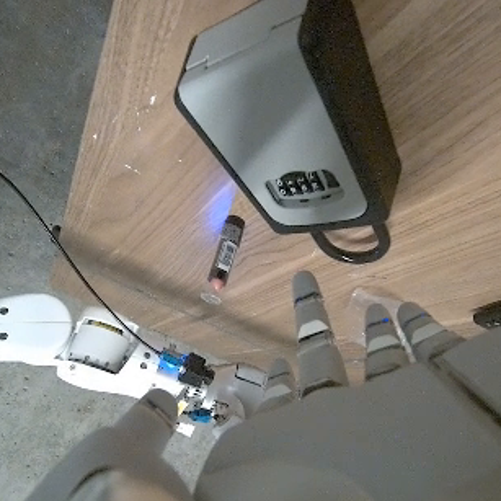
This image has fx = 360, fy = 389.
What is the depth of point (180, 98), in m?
0.185
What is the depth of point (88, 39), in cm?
85.8
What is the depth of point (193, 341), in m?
0.818
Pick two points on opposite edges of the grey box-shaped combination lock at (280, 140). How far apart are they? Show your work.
True span ≈ 9.4 cm
Opposite edges: (218, 159), (383, 110)
Span in the image = √((383 − 218)² + (159 − 110)²) = 172 px
